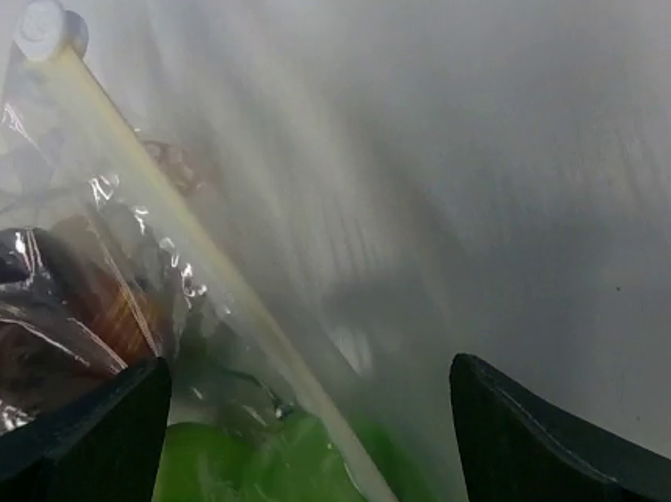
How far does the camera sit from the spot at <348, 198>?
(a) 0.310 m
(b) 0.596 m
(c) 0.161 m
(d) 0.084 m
(c)
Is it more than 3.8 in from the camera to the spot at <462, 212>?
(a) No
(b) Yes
(b)
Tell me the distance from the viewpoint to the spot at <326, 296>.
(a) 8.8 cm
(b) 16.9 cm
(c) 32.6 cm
(b)
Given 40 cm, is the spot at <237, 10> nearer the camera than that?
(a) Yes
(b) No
(a)
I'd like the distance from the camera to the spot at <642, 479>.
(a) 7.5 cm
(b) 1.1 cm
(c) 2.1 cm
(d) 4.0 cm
(a)
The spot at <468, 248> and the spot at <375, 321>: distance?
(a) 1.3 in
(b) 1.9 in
(a)
